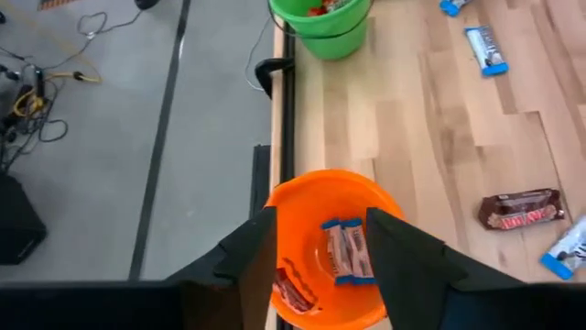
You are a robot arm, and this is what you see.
Prompt: How far past the fingertips, in the pointing direction, is the orange basket at x=330, y=193? No need to be exact. Use a full sentence.
Response: Counting only the direction the gripper points, the orange basket at x=330, y=193 is ahead of the jaw tips by 25cm.

Prompt: What lateral offset do the fingertips have to make up to be aligned with the orange basket at x=330, y=193? No need to be exact. Use a full sentence.
Response: Measured sideways from the fingers, the position of the orange basket at x=330, y=193 is 3cm right.

